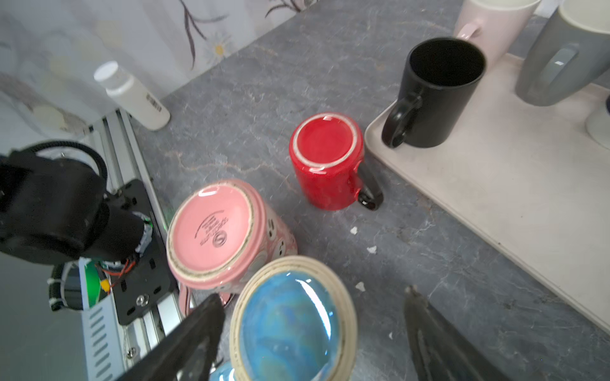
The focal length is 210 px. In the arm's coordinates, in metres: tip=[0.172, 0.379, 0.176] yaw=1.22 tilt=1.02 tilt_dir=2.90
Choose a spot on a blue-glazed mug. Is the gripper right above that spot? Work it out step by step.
Blue-glazed mug: at (293, 322)
Going straight down, the gripper lands at: (325, 313)
Offset right in the image ≈ -0.020 m
Offset up in the image ≈ -0.005 m
Image right, in the arm's axes = (cos(yaw), sin(yaw)) = (cos(1.22), sin(1.22)) = (0.344, 0.939)
Image up, in the arm's axes = (-sin(yaw), cos(yaw)) = (-0.939, 0.344)
Move = offset right · image right + offset up · image up = -0.020 · (0.344, 0.939) + (-0.005) · (-0.939, 0.344) = (-0.002, -0.020) m
Goal = tip + move = (0.172, 0.379) + (-0.002, -0.020) = (0.170, 0.359) m
Length of the move = √((-0.002)² + (-0.020)²) = 0.02010 m
Lined up (within 0.02 m)? 0.02010 ≥ 0.02, so no
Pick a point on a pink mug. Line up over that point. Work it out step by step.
Pink mug: at (227, 234)
Going straight down, the gripper lands at: (325, 313)
Offset right in the image ≈ -0.079 m
Offset up in the image ≈ 0.052 m
Image right, in the arm's axes = (cos(yaw), sin(yaw)) = (cos(1.22), sin(1.22)) = (0.344, 0.939)
Image up, in the arm's axes = (-sin(yaw), cos(yaw)) = (-0.939, 0.344)
Move = offset right · image right + offset up · image up = -0.079 · (0.344, 0.939) + 0.052 · (-0.939, 0.344) = (-0.076, -0.056) m
Goal = tip + move = (0.172, 0.379) + (-0.076, -0.056) = (0.096, 0.323) m
Length of the move = √((-0.076)² + (-0.056)²) = 0.094 m
Lined up before moving (within 0.02 m)? 0.094 ≥ 0.02, so no
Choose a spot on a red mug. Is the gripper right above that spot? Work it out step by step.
Red mug: at (335, 177)
Going straight down, the gripper lands at: (325, 313)
Offset right in the image ≈ 0.010 m
Offset up in the image ≈ 0.118 m
Image right, in the arm's axes = (cos(yaw), sin(yaw)) = (cos(1.22), sin(1.22)) = (0.344, 0.939)
Image up, in the arm's axes = (-sin(yaw), cos(yaw)) = (-0.939, 0.344)
Move = offset right · image right + offset up · image up = 0.010 · (0.344, 0.939) + 0.118 · (-0.939, 0.344) = (-0.107, 0.050) m
Goal = tip + move = (0.172, 0.379) + (-0.107, 0.050) = (0.065, 0.429) m
Length of the move = √((-0.107)² + 0.050²) = 0.118 m
Lined up (within 0.02 m)? 0.118 ≥ 0.02, so no
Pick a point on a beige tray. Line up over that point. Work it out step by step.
Beige tray: at (518, 172)
Going straight down, the gripper lands at: (325, 313)
Offset right in the image ≈ 0.232 m
Offset up in the image ≈ 0.147 m
Image right, in the arm's axes = (cos(yaw), sin(yaw)) = (cos(1.22), sin(1.22)) = (0.344, 0.939)
Image up, in the arm's axes = (-sin(yaw), cos(yaw)) = (-0.939, 0.344)
Move = offset right · image right + offset up · image up = 0.232 · (0.344, 0.939) + 0.147 · (-0.939, 0.344) = (-0.058, 0.268) m
Goal = tip + move = (0.172, 0.379) + (-0.058, 0.268) = (0.114, 0.647) m
Length of the move = √((-0.058)² + 0.268²) = 0.274 m
Lined up before moving (within 0.02 m)? 0.274 ≥ 0.02, so no
